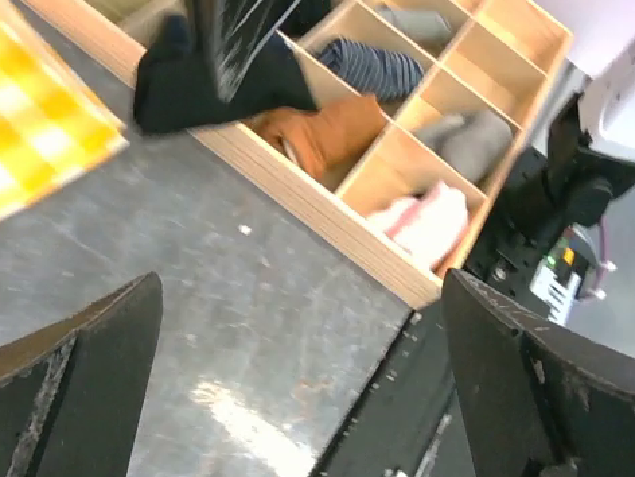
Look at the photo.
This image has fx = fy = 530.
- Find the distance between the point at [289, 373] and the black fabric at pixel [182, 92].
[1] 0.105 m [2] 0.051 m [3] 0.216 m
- 3
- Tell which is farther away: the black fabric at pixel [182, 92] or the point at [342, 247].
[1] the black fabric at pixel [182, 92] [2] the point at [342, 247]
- 2
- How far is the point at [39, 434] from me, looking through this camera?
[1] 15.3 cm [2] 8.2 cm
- 2
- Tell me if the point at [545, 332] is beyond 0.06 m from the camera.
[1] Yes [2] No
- 1
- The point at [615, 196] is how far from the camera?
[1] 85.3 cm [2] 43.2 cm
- 2
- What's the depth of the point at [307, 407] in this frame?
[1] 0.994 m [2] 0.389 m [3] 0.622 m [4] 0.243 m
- 2
